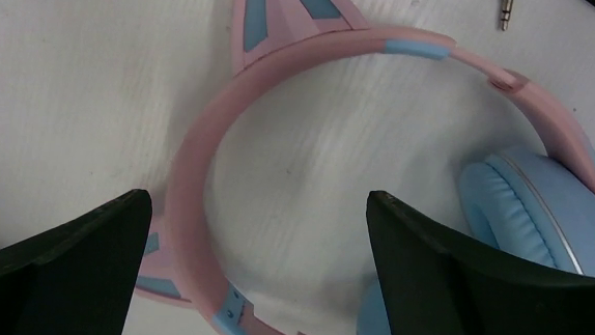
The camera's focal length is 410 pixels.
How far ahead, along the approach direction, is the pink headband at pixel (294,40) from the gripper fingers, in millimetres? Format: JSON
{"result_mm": 47}
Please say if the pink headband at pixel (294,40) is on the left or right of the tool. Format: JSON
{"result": "right"}
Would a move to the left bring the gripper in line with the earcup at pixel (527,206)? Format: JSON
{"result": false}
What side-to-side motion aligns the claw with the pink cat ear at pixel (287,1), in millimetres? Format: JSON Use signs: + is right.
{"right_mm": 11}
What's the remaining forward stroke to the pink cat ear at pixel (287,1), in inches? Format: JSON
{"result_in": 2.2}
